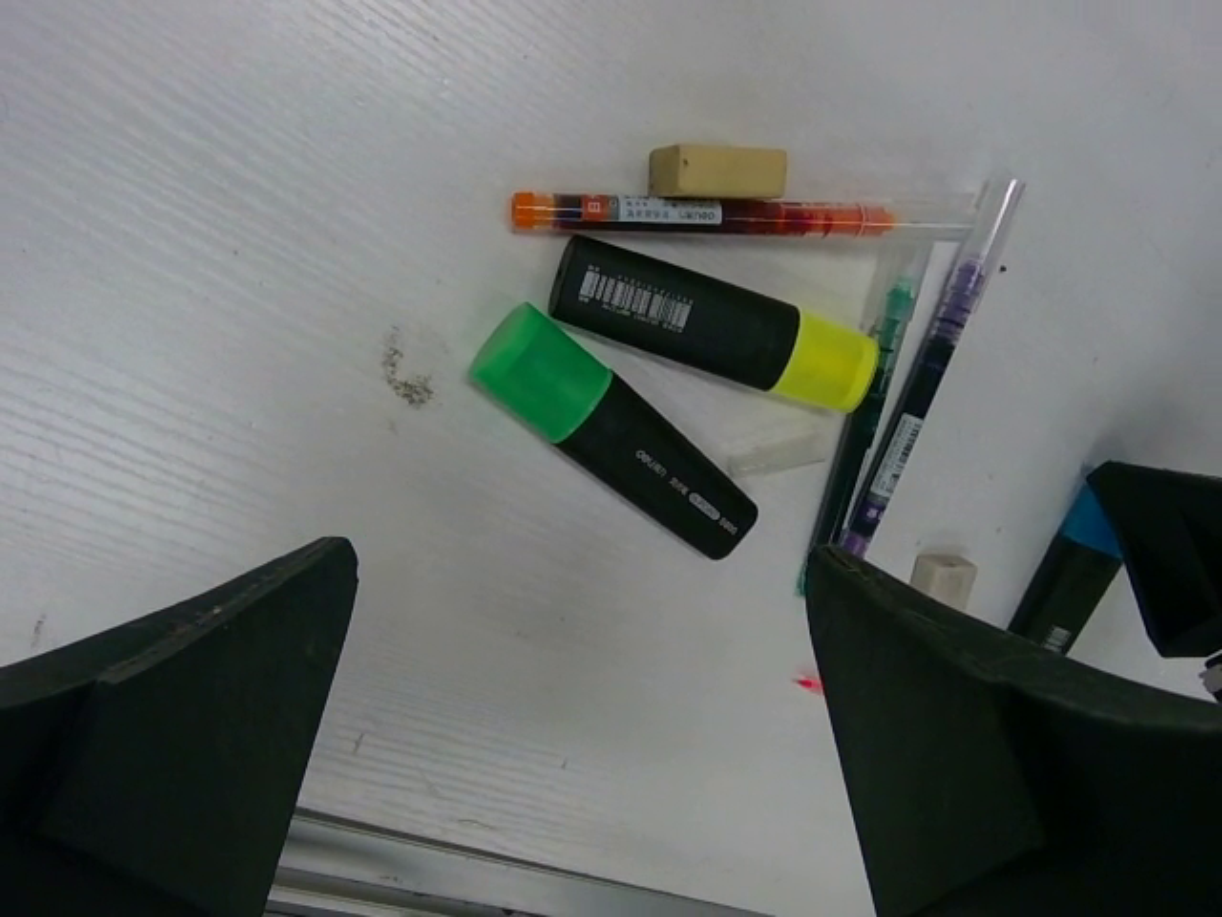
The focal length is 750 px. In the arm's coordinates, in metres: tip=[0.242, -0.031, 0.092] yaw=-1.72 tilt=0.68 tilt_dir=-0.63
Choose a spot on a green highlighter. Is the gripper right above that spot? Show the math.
Green highlighter: at (611, 432)
Where the gripper would land: (492, 454)
Offset right in the picture ≈ 0.031 m
Offset up in the picture ≈ 0.008 m
Picture right, in the arm's axes = (cos(yaw), sin(yaw)) = (cos(-1.72), sin(-1.72)) = (-0.149, -0.989)
Picture up, in the arm's axes = (-sin(yaw), cos(yaw)) = (0.989, -0.149)
Move = offset right · picture right + offset up · picture up = 0.031 · (-0.149, -0.989) + 0.008 · (0.989, -0.149) = (0.003, -0.032) m
Target = tip + move = (0.242, -0.031) + (0.003, -0.032) = (0.245, -0.063) m
Length of the move = √(0.003² + (-0.032)²) = 0.032 m
Lined up (within 0.02 m)? 0.032 ≥ 0.02, so no
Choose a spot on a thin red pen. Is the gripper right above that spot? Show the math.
Thin red pen: at (707, 214)
Where the gripper would land: (492, 454)
Offset right in the picture ≈ 0.060 m
Offset up in the picture ≈ 0.068 m
Picture right, in the arm's axes = (cos(yaw), sin(yaw)) = (cos(-1.72), sin(-1.72)) = (-0.149, -0.989)
Picture up, in the arm's axes = (-sin(yaw), cos(yaw)) = (0.989, -0.149)
Move = offset right · picture right + offset up · picture up = 0.060 · (-0.149, -0.989) + 0.068 · (0.989, -0.149) = (0.058, -0.069) m
Target = tip + move = (0.242, -0.031) + (0.058, -0.069) = (0.300, -0.100) m
Length of the move = √(0.058² + (-0.069)²) = 0.090 m
Lined up (within 0.02 m)? 0.090 ≥ 0.02, so no
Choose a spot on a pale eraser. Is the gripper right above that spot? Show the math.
Pale eraser: at (716, 170)
Where the gripper would land: (492, 454)
Offset right in the picture ≈ 0.058 m
Offset up in the picture ≈ 0.078 m
Picture right, in the arm's axes = (cos(yaw), sin(yaw)) = (cos(-1.72), sin(-1.72)) = (-0.149, -0.989)
Picture up, in the arm's axes = (-sin(yaw), cos(yaw)) = (0.989, -0.149)
Move = offset right · picture right + offset up · picture up = 0.058 · (-0.149, -0.989) + 0.078 · (0.989, -0.149) = (0.069, -0.069) m
Target = tip + move = (0.242, -0.031) + (0.069, -0.069) = (0.311, -0.100) m
Length of the move = √(0.069² + (-0.069)²) = 0.098 m
Lined up (within 0.02 m)? 0.098 ≥ 0.02, so no
